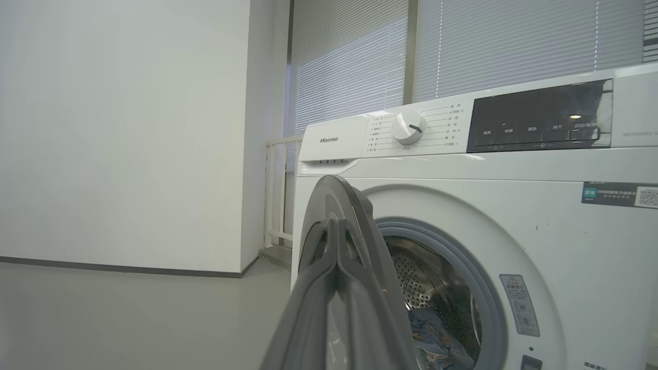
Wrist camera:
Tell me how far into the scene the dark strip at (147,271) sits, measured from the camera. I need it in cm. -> about 167.8 centimetres
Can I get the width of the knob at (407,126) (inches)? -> about 2.0 inches
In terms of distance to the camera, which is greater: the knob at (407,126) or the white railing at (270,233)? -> the white railing
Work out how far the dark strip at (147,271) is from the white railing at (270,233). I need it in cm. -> about 86.2 centimetres
